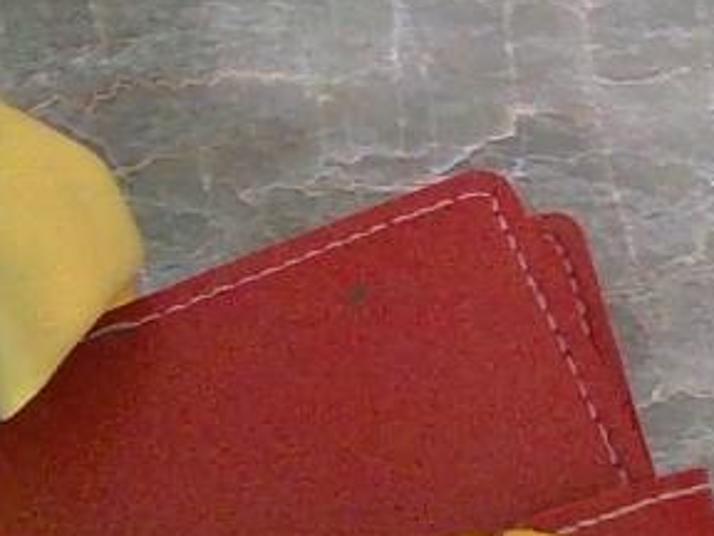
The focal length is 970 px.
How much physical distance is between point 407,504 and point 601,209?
0.085 m

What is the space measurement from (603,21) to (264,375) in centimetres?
10.0

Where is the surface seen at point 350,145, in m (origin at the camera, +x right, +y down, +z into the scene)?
(-0.001, -0.023, 0.186)

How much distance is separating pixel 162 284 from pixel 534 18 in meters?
0.088

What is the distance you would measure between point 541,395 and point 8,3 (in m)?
0.135

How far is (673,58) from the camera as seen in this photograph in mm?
174

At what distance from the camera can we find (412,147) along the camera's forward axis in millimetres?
184

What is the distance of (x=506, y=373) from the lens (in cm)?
11.7

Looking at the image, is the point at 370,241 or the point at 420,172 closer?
the point at 370,241

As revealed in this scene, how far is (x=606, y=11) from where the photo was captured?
0.175 m

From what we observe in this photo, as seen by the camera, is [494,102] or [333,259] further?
[494,102]

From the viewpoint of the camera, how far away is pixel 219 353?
121 millimetres

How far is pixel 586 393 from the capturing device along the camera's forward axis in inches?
4.53

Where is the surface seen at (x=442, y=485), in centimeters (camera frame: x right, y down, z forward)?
(1.0, 2.5, 11.4)

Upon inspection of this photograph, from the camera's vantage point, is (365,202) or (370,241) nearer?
(370,241)

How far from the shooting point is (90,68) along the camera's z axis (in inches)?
7.58

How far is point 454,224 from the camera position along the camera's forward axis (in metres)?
0.122

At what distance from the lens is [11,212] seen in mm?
102

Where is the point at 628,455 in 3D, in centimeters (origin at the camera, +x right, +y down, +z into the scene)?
(3.2, 2.2, 11.2)

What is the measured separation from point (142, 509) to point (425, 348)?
38 mm

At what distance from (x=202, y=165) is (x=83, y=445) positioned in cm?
8.0
